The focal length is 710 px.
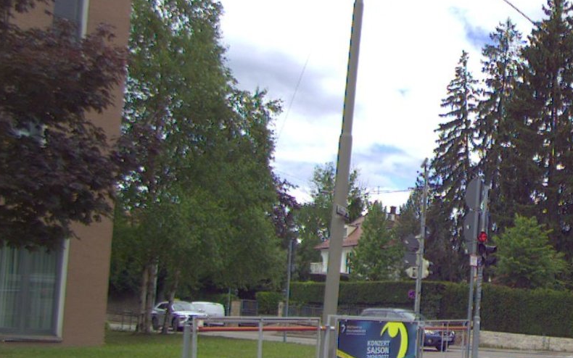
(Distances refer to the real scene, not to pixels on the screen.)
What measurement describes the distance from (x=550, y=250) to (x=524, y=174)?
580 centimetres

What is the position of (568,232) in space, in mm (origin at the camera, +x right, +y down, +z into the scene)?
(18222, 3097, 44225)

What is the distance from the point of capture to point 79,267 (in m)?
19.0

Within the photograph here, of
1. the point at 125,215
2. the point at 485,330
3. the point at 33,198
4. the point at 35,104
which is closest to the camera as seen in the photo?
the point at 33,198

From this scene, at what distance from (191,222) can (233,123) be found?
144 inches

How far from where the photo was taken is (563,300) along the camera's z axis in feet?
109

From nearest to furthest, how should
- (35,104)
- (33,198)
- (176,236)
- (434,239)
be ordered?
1. (33,198)
2. (35,104)
3. (176,236)
4. (434,239)

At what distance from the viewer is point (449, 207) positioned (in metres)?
62.7

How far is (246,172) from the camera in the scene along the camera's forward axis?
1001 inches

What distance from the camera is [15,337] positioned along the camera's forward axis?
710 inches

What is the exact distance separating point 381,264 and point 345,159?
160 feet

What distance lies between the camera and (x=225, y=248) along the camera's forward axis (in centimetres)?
2251

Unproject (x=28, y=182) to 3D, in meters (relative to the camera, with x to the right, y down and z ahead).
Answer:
(-3.80, 0.11, 12.09)

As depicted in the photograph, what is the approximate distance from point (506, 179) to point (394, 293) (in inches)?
601

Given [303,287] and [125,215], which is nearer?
[125,215]

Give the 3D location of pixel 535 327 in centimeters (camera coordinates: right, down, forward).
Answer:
(1237, 701, 3385)

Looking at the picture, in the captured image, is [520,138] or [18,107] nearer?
[18,107]

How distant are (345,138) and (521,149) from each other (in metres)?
33.1

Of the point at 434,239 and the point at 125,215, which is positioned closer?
the point at 125,215

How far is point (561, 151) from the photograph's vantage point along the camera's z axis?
145 feet

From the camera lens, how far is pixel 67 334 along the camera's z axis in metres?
18.7

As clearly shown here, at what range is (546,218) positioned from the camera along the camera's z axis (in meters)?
43.2

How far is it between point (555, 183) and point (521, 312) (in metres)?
12.8
